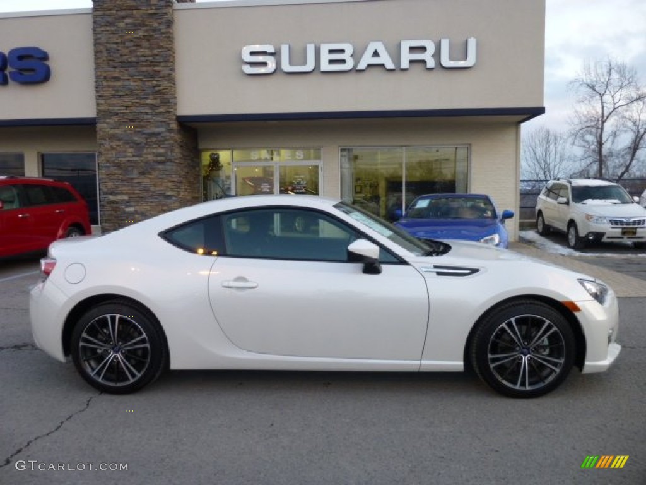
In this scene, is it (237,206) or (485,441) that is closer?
(485,441)

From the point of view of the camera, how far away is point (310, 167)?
14289 mm

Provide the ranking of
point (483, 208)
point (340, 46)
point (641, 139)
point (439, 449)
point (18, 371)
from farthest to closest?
point (641, 139) > point (340, 46) > point (483, 208) > point (18, 371) > point (439, 449)

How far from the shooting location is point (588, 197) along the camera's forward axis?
547 inches

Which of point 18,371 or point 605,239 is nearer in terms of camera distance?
point 18,371

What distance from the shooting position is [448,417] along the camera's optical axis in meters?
3.56

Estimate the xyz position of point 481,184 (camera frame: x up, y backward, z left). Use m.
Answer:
(1.50, -13.77, -4.06)

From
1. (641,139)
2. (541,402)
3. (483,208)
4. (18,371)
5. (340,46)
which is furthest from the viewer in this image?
(641,139)

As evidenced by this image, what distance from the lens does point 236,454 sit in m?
3.10

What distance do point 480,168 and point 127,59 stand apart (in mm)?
9036

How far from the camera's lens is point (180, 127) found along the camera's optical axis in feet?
42.7

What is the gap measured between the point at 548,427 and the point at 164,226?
3.01m

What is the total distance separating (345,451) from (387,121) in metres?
11.2

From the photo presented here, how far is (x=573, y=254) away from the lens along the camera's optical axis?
12383 mm

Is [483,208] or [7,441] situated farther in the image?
[483,208]

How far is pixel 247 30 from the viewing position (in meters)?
12.7

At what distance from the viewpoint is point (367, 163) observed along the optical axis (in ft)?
46.5

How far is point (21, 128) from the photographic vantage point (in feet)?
47.1

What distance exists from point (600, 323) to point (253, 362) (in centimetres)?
245

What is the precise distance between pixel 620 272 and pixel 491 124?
539 cm

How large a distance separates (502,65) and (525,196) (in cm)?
1292

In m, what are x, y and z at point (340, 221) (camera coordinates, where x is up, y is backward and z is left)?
(0.16, -3.94, -0.13)

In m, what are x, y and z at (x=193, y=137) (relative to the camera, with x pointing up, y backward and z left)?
(2.77, -14.13, 3.40)
